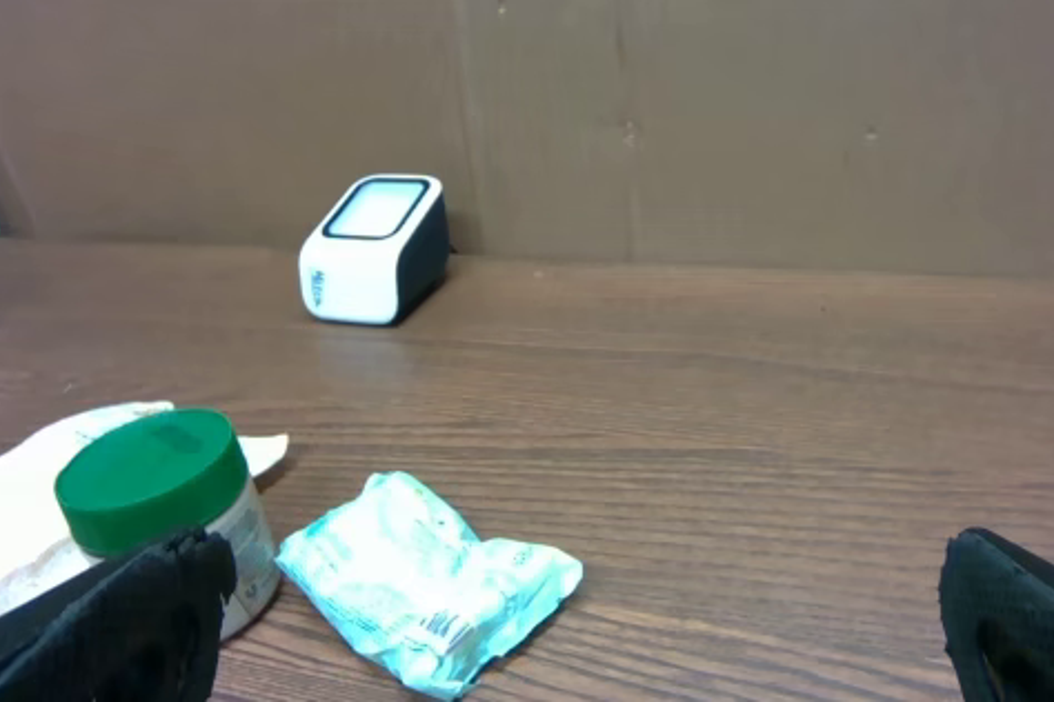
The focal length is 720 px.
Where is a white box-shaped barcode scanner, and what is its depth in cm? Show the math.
Pixel: (374, 249)
Edges: (301, 248), (448, 248)
Size in the image = 448 - 301 = 147 px
True size: about 11.7 cm
Distance = focal length * true size / size in the image = 720 * 11.7 / 147 = 57.3 cm
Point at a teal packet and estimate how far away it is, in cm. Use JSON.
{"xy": [434, 598], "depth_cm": 29.3}
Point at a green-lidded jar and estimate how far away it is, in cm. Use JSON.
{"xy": [156, 480], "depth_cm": 27.8}
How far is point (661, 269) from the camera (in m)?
0.637
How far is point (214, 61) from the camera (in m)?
0.695
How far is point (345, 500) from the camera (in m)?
0.387
